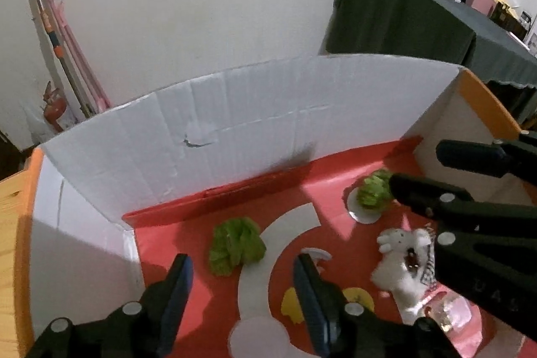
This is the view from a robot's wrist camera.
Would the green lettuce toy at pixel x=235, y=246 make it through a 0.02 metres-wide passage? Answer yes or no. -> No
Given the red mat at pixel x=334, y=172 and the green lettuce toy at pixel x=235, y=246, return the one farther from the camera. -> The red mat, by depth.
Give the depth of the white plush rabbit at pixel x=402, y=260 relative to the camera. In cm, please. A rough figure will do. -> 16 centimetres.
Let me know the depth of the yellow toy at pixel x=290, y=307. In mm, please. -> About 153 millimetres.
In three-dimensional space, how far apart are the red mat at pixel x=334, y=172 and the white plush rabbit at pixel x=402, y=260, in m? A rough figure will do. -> Around 0.09 metres, point to point.
